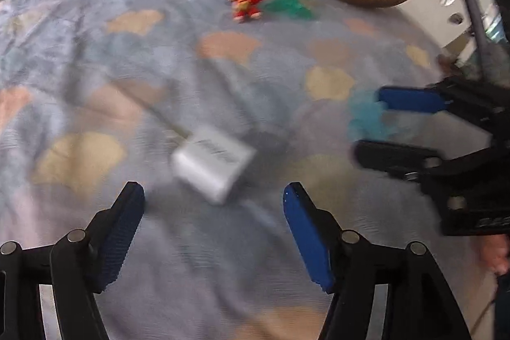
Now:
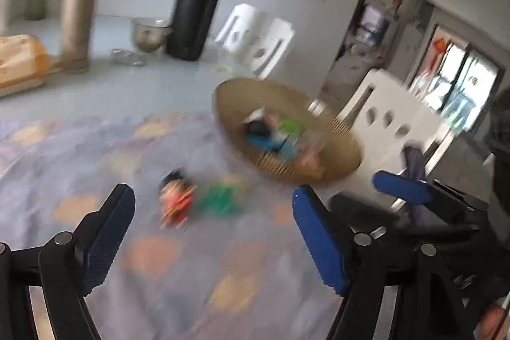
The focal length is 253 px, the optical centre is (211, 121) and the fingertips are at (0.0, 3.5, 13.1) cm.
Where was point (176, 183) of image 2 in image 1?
out of view
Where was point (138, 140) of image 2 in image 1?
out of view
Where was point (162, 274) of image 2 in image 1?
[246, 61]
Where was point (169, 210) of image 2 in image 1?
[240, 3]
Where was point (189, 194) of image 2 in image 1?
out of view
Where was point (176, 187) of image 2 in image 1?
out of view
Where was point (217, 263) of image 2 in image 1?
[302, 56]
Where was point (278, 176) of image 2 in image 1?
out of view
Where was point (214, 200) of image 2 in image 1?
[285, 2]
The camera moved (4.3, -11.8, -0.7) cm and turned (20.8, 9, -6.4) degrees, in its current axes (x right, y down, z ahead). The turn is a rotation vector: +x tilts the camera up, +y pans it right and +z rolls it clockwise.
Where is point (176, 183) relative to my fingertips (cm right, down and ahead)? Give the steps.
Match in image 1: out of view, so can't triangulate
Depth ≈ 27.2 cm
Right of the camera ≈ -3.8 cm
Down from the camera ≈ 7.0 cm
Offset = (right, down, depth) − fingertips = (-3.8, 7.0, 27.2) − (0.0, 3.5, 13.1) = (-3.8, 3.5, 14.1) cm
Would closing now pinch that exact spot? no
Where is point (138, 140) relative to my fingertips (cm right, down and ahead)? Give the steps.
Match in image 1: out of view, so can't triangulate
Depth ≈ 35.3 cm
Right of the camera ≈ -10.5 cm
Down from the camera ≈ 2.8 cm
Offset = (right, down, depth) − fingertips = (-10.5, 2.8, 35.3) − (0.0, 3.5, 13.1) = (-10.5, -0.7, 22.2) cm
Would closing now pinch that exact spot? no
